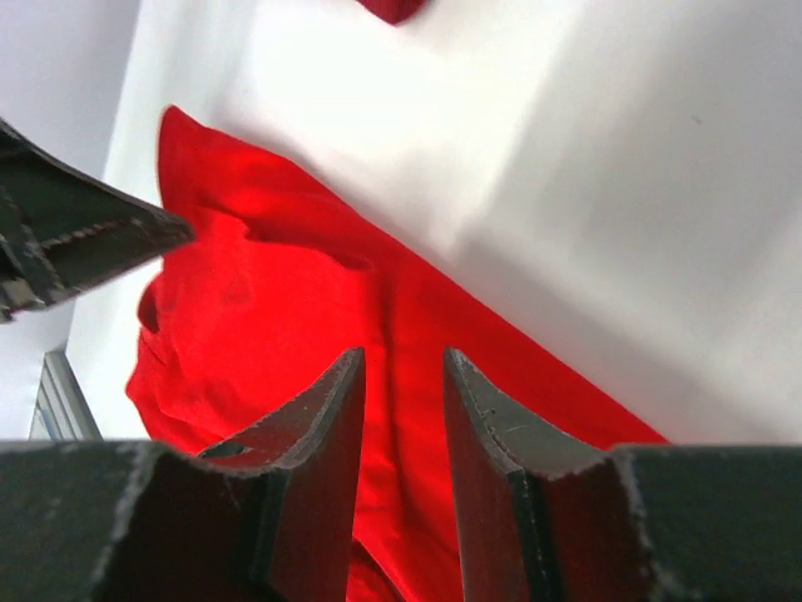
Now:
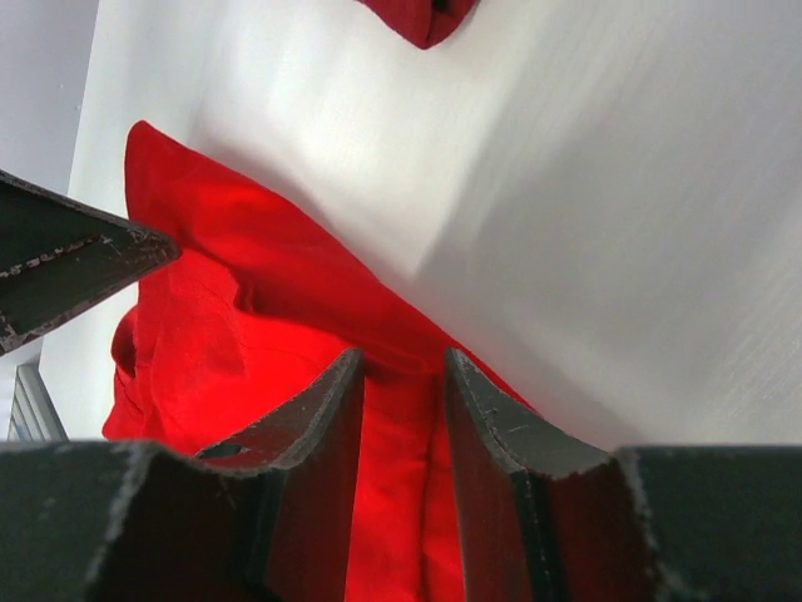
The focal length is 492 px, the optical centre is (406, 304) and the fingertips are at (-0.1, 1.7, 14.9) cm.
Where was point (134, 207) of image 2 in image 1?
[163, 176]
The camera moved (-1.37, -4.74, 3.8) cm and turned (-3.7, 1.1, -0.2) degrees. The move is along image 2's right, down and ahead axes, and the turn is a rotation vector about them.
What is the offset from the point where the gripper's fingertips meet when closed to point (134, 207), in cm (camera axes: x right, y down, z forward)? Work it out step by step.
In image 1: (163, 176)
Lens distortion: small
Corrected for the turn = (163, 176) rotated by (3.7, -1.1, 0.2) degrees = (147, 139)
Disparity in y = 139 - 207 = -68 px
Pixels from centre = 139 - 304 = -165 px
Depth = (focal length * move down - pixels from centre * move ahead) / disparity = (492 * (-4.74) - (-165) * 3.8) / (-68) = (-2332.08 - (-627)) / (-68) = -1705.08 / (-68) = 25.1 cm
Right of the camera ~ -14.1 cm
Down from the camera ~ -5.0 cm
From the fingertips = (right, down, depth) - fingertips = (-14.1, -5.0, 25.1) - (-0.1, 1.7, 14.9) = (-14.0, -6.7, 10.2) cm
Between the fingers? no
